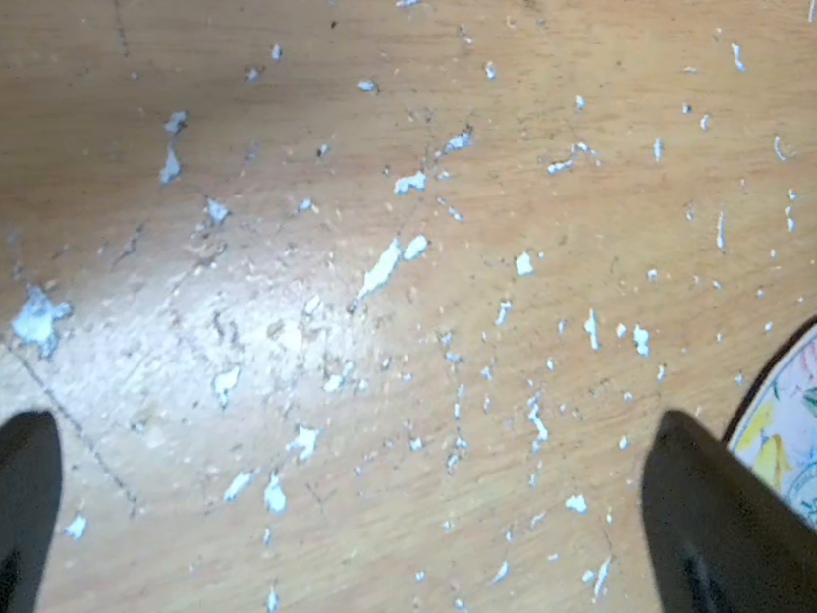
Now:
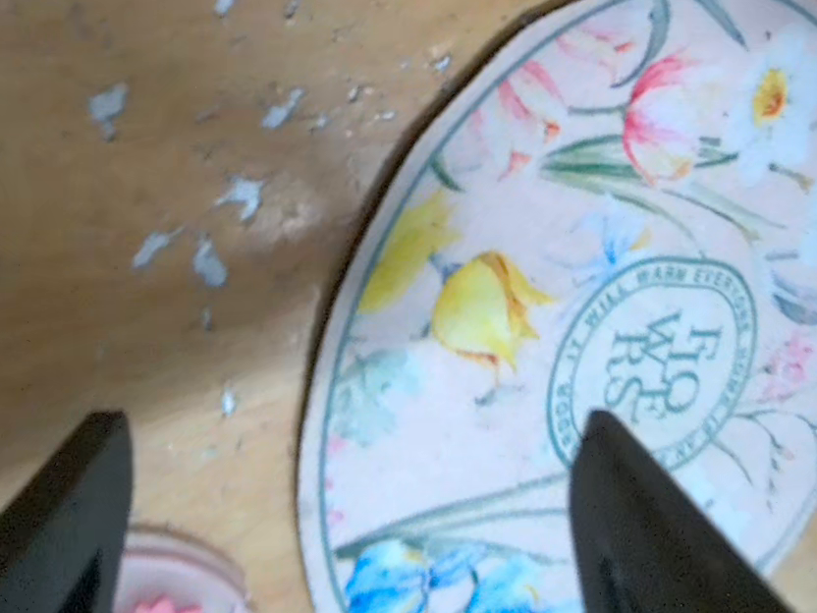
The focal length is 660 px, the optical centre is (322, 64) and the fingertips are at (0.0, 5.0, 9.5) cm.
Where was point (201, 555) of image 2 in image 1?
out of view
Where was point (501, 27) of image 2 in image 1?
[486, 309]
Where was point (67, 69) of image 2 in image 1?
[204, 358]
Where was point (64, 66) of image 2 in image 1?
[202, 356]
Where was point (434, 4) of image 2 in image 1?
[445, 297]
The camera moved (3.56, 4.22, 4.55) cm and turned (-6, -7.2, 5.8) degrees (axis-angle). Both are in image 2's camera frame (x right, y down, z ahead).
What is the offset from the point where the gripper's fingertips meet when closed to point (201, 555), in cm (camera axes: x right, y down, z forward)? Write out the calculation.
Same point in image 1: out of view, so can't triangulate
Depth ≈ 11.9 cm
Right of the camera ≈ -2.2 cm
Down from the camera ≈ 8.3 cm
Offset = (right, down, depth) - fingertips = (-2.2, 8.3, 11.9) - (0.0, 5.0, 9.5) = (-2.2, 3.3, 2.4) cm
Between the fingers? no
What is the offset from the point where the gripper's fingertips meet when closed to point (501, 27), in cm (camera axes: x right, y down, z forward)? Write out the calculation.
Same point in image 1: (486, 309)
Lens distortion: small, but non-square pixels can throw off triangulation
Depth ≈ 12.2 cm
Right of the camera = (x - centre x) · depth / focal length = (501 - 322) · 12.2 / 660 = 3.3 cm
Down from the camera = (y - centre y) · depth / focal length = (27 - 64) · 12.2 / 660 = -0.7 cm
Offset = (right, down, depth) - fingertips = (3.3, -0.7, 12.2) - (0.0, 5.0, 9.5) = (3.3, -5.7, 2.7) cm
Between the fingers? no
